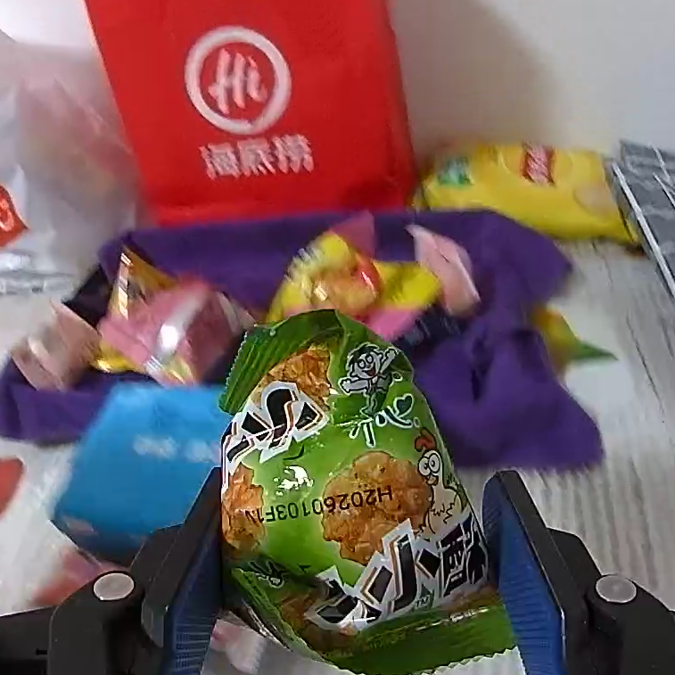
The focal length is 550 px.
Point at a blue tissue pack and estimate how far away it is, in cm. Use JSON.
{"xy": [143, 461], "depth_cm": 22.4}
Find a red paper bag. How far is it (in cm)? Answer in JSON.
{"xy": [247, 46], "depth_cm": 34.9}
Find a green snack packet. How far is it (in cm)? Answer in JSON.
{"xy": [356, 550], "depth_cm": 9.0}
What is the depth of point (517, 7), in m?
0.392
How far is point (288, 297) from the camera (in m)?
0.318
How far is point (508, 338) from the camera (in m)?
0.284
